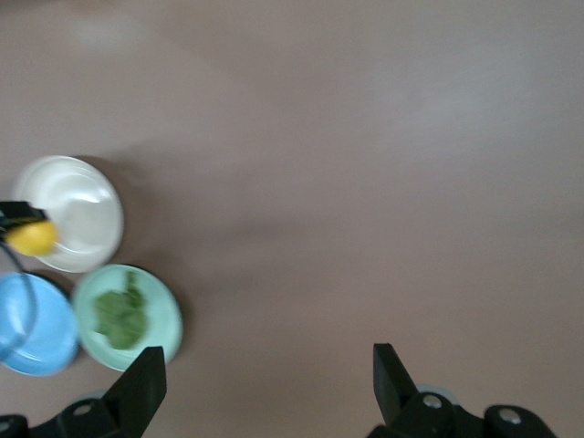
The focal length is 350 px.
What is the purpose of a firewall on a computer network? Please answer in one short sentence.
A firewall monitors network traffic and blocks connections that are not permitted.
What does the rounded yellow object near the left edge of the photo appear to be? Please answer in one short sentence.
It appears to be a lemon.
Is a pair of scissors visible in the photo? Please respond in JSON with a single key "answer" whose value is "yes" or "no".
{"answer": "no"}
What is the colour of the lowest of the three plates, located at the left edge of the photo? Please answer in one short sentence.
The plate is blue.
Camera-to-point at (x=138, y=103) range? Reply in plain English.
The point at (x=138, y=103) sits about 22.4 in away.
The lettuce at pixel (x=120, y=317) vs the lemon at pixel (x=32, y=237), which is nearer the lens? Reply in plain English.
The lemon is nearer the lens.
Is the point at (x=498, y=93) in excess of 40 in from the lens?
no
